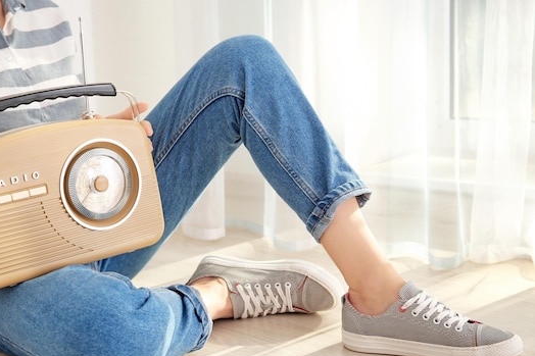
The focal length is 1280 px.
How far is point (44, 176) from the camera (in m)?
1.642
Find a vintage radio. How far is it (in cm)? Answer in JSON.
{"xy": [48, 194], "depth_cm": 164.9}
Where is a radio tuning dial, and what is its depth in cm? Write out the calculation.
Position in the image: (98, 184)
Edge pixels: (90, 219), (106, 148)
Span in pixels = √((106 - 90)² + (219 - 148)²) = 73 px
Physical span ≈ 9.6 cm
Depth = focal length · physical span / span in pixels = 1280 · 9.6 / 73 = 168.3 cm
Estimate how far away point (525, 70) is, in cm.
213.6
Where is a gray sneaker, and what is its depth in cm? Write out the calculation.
Position in the image: (426, 334)
Edge pixels: (342, 319), (520, 348)
Span in pixels = √((520 - 342)² + (348 - 319)²) = 180 px
Physical span ≈ 24.6 cm
Depth = focal length · physical span / span in pixels = 1280 · 24.6 / 180 = 174.9 cm
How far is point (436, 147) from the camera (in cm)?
229.9
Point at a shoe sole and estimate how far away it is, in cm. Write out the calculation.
Position in the image: (436, 351)
Edge pixels: (342, 341), (518, 355)
Span in pixels = √((518 - 342)² + (355 - 341)²) = 177 px
Physical span ≈ 23.9 cm
Depth = focal length · physical span / span in pixels = 1280 · 23.9 / 177 = 172.8 cm
